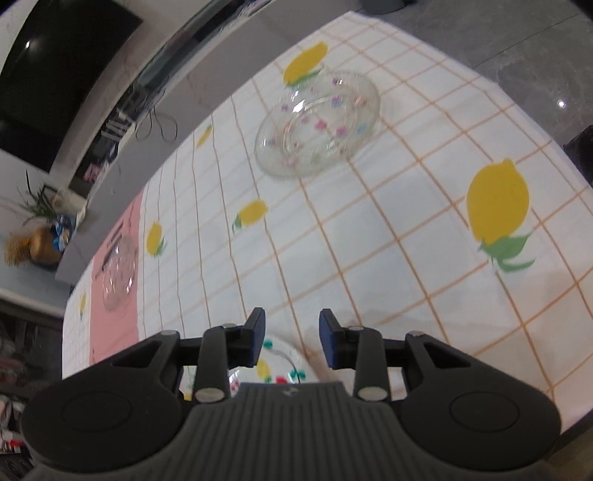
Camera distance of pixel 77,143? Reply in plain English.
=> It's 132.2 cm away.
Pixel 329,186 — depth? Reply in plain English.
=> 23.5 cm, roughly.
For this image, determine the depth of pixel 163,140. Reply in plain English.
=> About 132.7 cm from the camera.
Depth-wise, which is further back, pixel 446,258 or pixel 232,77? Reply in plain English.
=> Pixel 232,77 is further.
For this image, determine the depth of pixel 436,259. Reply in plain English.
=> Pixel 436,259 sits about 16.5 cm away.
